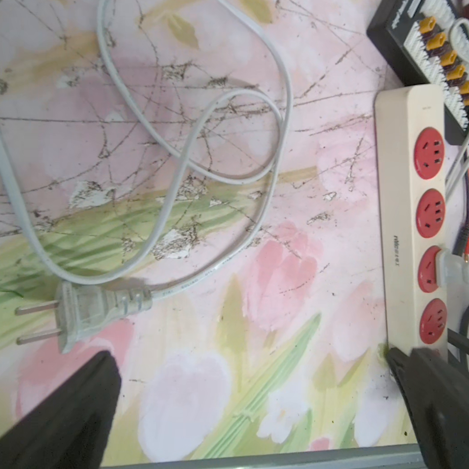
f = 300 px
Tracing a straight line with your finger from the white plug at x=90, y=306 toward the cream power strip, do you move right or left? -> Right
Which direction, right or left as seen in the image, should the white plug be nudged to get it closer to the cream power strip? -> Right
If the image is covered over from the bottom upward, is the white plug hidden before the cream power strip? -> Yes
A helper must lay a rope straight from the camera to one object. Which requires the shortest rope, the white plug or the cream power strip? -> The white plug
Is the right half of the image free of the black connector board at x=415, y=16? -> No
With one ping from a sonar on the camera, would it pick up the echo off the cream power strip before the one off the white plug? -> No
